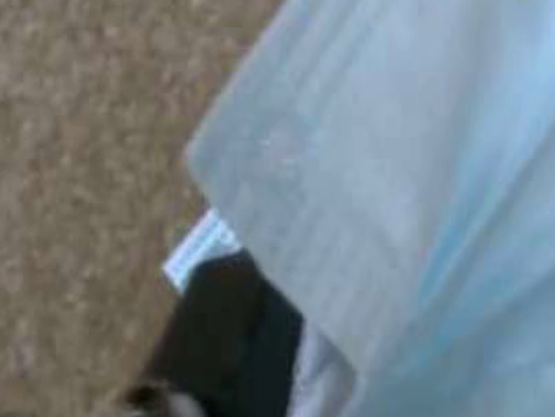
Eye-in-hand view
[request] Give me the depth of the spot at (81, 188).
[a] 13.8cm [b] 6.4cm
[reply] a
[request] Give me the depth of the spot at (93, 250).
[a] 13.4cm [b] 28.3cm [c] 6.4cm
[reply] a
[request] Give me the depth of the spot at (126, 84).
[a] 14.1cm [b] 7.7cm
[reply] a
[request] Give me the depth of the spot at (96, 246).
[a] 13.4cm [b] 20.0cm
[reply] a
[request] Give me the depth of the spot at (229, 36).
[a] 27.0cm [b] 13.8cm
[reply] b
